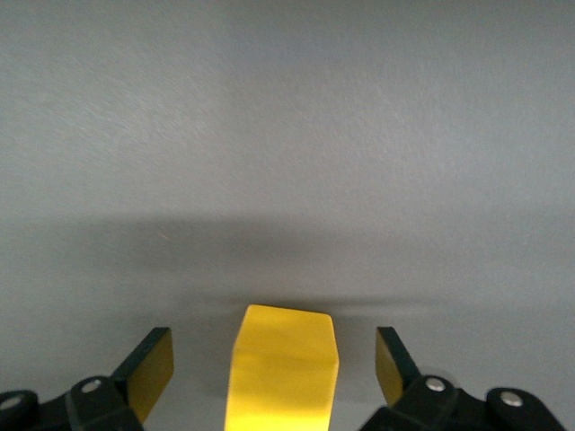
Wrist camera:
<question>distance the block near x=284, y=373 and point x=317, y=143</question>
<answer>Approximately 0.119 meters.</answer>
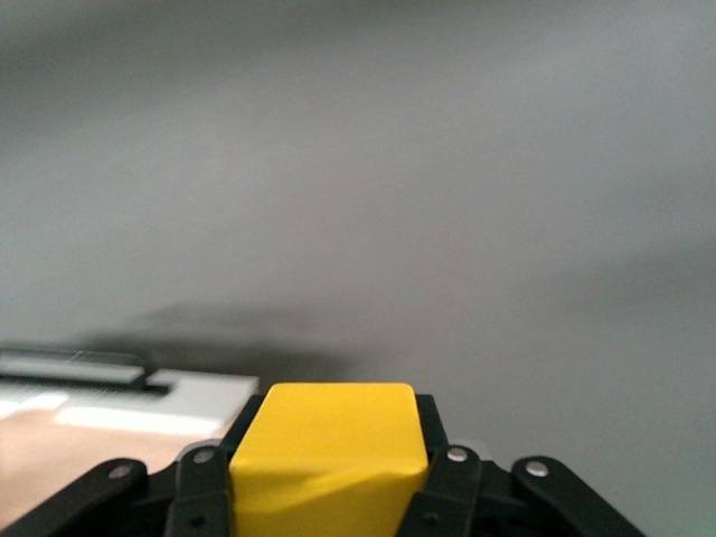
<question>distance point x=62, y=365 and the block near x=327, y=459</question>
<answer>Approximately 0.445 meters.</answer>
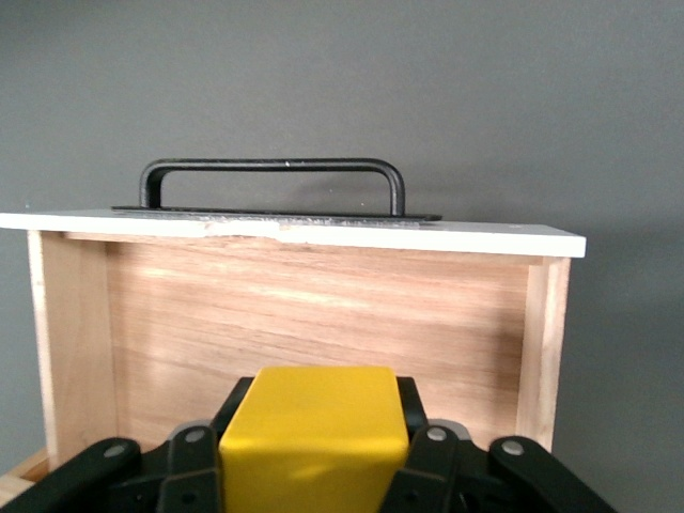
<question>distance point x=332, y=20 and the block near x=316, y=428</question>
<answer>Approximately 0.330 meters.</answer>
